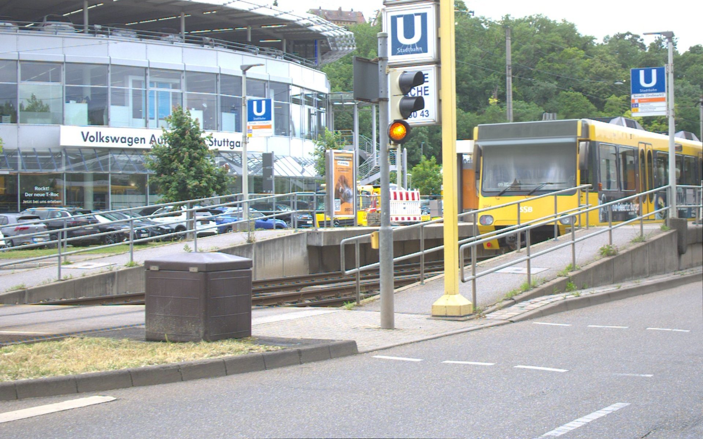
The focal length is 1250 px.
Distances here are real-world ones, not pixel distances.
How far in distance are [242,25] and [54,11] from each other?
1232 cm

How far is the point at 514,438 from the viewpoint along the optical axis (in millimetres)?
7986

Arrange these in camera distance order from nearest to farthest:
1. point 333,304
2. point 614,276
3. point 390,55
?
point 390,55
point 333,304
point 614,276

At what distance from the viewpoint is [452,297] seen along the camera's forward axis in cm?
1564

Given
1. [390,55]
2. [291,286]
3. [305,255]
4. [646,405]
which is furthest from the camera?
[305,255]

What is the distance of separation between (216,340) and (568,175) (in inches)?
729

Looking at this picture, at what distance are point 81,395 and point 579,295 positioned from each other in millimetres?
10744

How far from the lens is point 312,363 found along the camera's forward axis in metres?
11.2

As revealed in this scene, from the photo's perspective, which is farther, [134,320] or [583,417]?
[134,320]

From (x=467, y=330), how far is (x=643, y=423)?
5879 mm

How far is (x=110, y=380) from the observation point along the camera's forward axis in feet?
31.0

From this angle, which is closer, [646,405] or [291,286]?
[646,405]

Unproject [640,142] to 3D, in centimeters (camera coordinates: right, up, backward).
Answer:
(736, 183, -3172)

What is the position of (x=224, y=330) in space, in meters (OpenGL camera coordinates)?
(-1.17, -1.08, -11.82)

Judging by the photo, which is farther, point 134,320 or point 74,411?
point 134,320

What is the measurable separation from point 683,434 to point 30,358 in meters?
5.37

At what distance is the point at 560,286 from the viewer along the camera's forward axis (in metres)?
18.5

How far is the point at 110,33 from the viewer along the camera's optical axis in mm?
65036

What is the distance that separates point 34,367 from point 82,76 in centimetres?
6364

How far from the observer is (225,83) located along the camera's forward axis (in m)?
77.0

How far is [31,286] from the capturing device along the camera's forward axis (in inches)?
836

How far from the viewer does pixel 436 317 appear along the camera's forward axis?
622 inches

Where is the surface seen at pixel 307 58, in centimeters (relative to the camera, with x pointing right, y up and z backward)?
(-265, 990, -7994)
